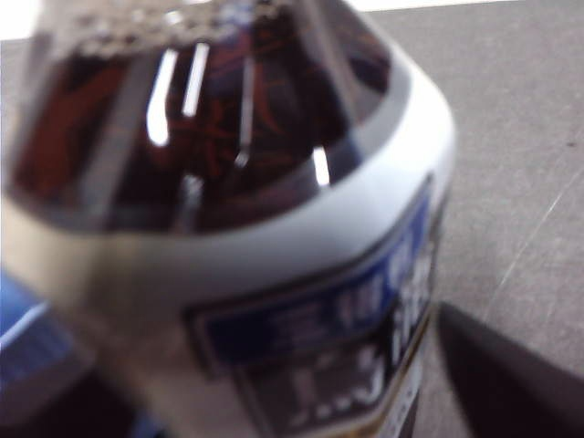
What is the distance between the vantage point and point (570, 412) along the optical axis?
0.227 ft

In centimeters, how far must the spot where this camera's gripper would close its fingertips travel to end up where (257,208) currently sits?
3.8

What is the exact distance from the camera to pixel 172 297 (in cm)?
11.6

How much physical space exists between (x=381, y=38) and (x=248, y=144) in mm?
366

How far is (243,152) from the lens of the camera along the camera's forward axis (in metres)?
0.155

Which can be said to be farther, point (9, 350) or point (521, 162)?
point (521, 162)

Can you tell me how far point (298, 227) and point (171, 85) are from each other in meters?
0.089

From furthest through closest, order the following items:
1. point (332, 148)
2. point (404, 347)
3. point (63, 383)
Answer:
point (332, 148), point (404, 347), point (63, 383)

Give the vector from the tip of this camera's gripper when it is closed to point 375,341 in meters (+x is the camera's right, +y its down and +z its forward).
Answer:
(0.023, 0.010, 0.007)

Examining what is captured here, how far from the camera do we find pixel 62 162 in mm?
264

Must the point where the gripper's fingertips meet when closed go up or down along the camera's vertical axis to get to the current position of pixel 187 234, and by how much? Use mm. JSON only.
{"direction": "up", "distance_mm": 25}

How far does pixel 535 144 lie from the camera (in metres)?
0.300

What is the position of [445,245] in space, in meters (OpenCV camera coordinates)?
(0.088, 0.017, 0.247)

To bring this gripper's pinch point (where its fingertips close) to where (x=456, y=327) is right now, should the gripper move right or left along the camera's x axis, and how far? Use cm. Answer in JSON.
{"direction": "right", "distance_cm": 3.9}

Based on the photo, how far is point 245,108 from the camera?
17.3 cm

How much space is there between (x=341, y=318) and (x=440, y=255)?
13.8cm

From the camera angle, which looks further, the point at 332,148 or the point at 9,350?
the point at 332,148

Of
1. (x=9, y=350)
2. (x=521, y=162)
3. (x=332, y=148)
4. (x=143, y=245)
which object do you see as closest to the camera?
(x=9, y=350)

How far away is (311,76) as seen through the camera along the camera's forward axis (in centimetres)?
23.0

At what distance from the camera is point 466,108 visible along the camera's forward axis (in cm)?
34.5

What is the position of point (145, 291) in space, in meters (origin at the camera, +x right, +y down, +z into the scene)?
(-0.044, 0.021, 0.118)

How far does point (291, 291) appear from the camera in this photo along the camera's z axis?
11.8 centimetres

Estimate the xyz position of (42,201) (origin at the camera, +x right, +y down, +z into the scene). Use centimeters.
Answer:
(-9.7, -0.6, 15.6)

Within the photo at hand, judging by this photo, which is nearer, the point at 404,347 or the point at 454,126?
the point at 404,347

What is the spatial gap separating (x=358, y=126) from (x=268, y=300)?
16.0 cm

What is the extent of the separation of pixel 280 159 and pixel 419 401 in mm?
125

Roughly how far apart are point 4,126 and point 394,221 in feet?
1.403
